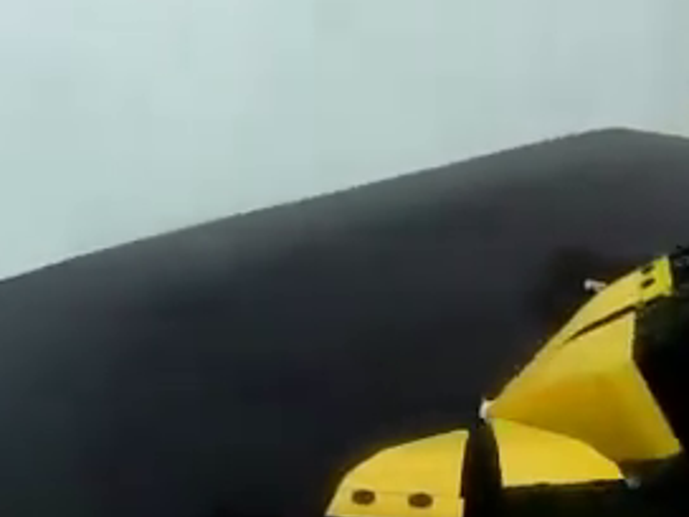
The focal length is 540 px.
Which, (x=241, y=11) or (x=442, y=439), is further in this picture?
(x=241, y=11)

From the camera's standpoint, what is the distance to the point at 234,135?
0.316 metres

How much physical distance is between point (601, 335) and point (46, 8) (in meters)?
0.305

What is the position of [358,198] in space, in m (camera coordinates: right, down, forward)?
(0.008, -0.037, 0.332)

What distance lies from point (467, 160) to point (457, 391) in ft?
0.836

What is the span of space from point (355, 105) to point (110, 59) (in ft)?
0.529

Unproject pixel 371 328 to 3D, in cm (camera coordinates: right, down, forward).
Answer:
(0.9, 2.5, 19.6)

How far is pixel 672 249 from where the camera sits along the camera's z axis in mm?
215

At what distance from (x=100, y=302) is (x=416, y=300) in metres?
0.148

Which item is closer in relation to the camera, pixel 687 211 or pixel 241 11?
pixel 687 211

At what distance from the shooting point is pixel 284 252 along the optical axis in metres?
0.268

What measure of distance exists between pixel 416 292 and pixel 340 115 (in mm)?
166

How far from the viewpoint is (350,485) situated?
0.088 metres

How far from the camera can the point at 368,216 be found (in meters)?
0.301

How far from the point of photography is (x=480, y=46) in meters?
0.362

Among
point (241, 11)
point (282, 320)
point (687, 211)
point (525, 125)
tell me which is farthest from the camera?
point (525, 125)

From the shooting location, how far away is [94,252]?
0.976ft

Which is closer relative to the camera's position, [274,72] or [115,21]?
[115,21]

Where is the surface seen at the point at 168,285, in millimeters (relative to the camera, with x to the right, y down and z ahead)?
(-85, 14, 248)

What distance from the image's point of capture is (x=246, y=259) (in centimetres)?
26.5

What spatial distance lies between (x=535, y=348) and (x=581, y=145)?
0.924ft

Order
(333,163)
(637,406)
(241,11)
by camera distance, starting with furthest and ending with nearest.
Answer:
1. (333,163)
2. (241,11)
3. (637,406)

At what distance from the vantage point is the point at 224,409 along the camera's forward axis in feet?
0.534
